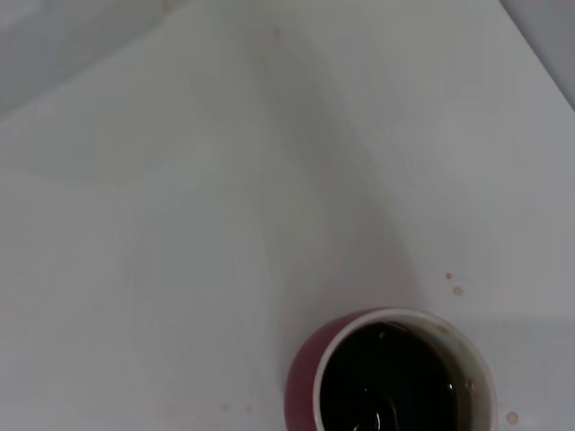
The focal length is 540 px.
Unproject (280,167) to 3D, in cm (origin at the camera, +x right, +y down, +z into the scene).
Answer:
(-0.8, -3.2, 35.1)

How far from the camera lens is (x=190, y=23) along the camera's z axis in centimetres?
38.2

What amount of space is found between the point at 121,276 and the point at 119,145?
0.09m

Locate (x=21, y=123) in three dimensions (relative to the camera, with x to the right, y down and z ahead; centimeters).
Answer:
(-17.1, -5.9, 34.4)

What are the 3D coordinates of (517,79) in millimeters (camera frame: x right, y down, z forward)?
(160, -98, 392)

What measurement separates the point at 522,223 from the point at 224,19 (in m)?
0.24

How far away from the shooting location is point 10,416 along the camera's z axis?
287 millimetres

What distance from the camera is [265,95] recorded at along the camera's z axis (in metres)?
0.37

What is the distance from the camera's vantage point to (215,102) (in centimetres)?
36.2

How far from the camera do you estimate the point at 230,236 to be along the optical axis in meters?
0.33

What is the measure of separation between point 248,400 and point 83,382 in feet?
0.29

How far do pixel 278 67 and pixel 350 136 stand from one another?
7.1cm

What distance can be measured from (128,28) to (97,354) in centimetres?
21.8

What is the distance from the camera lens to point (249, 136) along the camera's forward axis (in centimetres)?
35.7

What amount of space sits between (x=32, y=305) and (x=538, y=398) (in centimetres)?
29.3

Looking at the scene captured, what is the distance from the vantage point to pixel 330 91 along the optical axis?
374mm

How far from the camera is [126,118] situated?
0.35 metres

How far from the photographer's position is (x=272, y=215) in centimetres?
34.0
